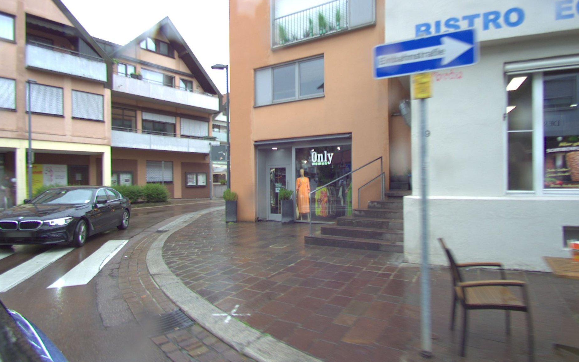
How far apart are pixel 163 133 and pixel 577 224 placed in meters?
27.4

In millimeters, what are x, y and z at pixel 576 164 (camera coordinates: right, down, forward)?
(4200, -239, 4643)

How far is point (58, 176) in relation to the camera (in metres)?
19.3

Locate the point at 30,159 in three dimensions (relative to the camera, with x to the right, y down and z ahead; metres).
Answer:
(-15.07, -1.24, 18.16)

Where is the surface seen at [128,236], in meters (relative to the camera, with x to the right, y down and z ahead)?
(-4.85, 1.62, 9.43)

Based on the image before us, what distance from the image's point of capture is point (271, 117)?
11.2 metres

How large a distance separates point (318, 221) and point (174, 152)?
1668cm

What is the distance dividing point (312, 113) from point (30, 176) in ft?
58.2

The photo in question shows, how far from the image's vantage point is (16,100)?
1568 cm

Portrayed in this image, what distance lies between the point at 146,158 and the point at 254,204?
49.7 feet

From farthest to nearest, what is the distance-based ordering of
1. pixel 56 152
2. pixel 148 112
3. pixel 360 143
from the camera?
pixel 148 112 > pixel 56 152 > pixel 360 143

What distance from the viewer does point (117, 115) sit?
24.9m

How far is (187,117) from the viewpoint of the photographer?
84.7 ft

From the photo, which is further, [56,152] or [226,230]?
[56,152]

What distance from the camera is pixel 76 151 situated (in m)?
17.6

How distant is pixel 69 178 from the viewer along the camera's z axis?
19692 millimetres

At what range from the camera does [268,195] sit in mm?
12128

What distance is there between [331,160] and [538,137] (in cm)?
594

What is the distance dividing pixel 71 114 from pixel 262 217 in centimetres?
1337

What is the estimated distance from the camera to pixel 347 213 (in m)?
12.3

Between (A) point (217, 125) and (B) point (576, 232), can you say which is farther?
(A) point (217, 125)

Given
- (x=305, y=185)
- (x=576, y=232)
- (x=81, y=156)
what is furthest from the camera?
(x=81, y=156)
